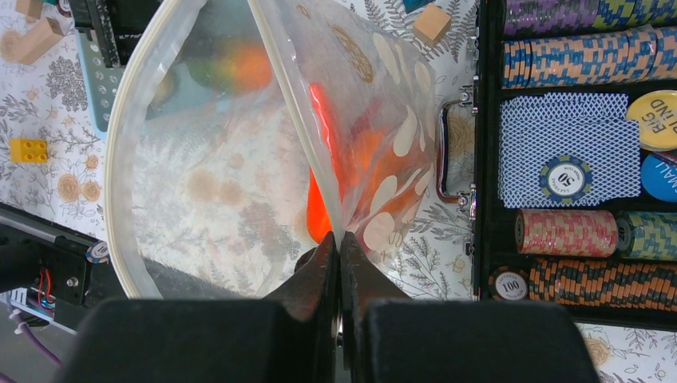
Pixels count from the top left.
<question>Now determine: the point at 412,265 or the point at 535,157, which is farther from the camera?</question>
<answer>the point at 412,265</answer>
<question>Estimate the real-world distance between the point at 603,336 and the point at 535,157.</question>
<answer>around 182 mm</answer>
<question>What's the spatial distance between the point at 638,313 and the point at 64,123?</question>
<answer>around 682 mm</answer>
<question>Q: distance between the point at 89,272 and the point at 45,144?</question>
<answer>around 191 mm</answer>
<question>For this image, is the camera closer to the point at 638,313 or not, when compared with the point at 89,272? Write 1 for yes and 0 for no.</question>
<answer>1</answer>
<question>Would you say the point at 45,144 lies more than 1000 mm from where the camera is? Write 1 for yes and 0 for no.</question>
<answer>0</answer>
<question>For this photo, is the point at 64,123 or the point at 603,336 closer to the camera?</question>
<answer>the point at 603,336</answer>
